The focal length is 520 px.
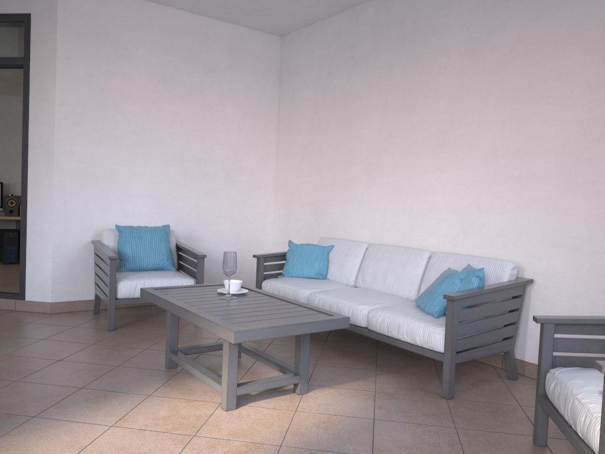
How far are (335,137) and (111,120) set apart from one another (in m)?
2.09

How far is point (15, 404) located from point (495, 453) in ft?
7.62

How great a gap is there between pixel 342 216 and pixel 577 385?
10.0 ft

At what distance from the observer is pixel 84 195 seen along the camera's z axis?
4.71 meters

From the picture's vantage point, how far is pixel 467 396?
9.94ft

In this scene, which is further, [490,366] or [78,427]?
[490,366]

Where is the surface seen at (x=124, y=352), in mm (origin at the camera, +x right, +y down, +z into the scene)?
(-1212, 857, 3575)

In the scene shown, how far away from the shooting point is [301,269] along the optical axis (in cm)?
458

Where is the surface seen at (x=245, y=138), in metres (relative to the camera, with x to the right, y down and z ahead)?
(-0.61, -0.95, 5.64)

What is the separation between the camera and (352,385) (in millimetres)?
3123

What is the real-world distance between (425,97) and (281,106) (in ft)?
6.78

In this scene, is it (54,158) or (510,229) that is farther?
(54,158)

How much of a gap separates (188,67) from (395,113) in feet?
7.13

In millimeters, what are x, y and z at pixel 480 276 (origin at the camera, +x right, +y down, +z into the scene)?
(1064, 299, 3139)

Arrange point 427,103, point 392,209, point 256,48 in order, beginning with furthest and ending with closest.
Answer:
point 256,48
point 392,209
point 427,103

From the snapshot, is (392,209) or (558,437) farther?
(392,209)

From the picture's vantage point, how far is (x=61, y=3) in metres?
4.50

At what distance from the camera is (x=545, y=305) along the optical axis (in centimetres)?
335

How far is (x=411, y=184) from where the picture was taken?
4266 millimetres

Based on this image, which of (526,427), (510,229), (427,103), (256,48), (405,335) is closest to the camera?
(526,427)

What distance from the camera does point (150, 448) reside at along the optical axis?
7.34 feet

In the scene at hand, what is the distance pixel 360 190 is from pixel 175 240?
1921 millimetres

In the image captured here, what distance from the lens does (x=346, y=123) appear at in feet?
16.2
